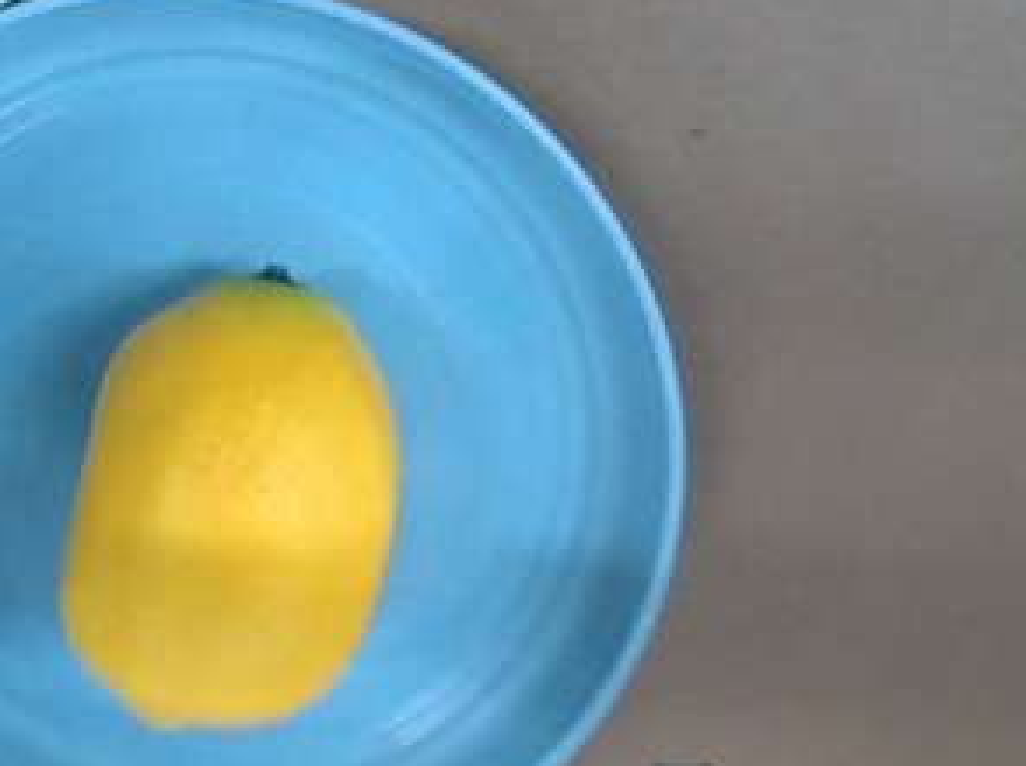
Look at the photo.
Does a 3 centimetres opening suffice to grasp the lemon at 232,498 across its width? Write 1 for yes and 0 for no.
0

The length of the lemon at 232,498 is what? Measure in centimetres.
8.3

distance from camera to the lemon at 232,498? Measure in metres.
0.237

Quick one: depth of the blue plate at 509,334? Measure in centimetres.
27.5

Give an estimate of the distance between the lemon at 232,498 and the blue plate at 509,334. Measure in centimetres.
7.1

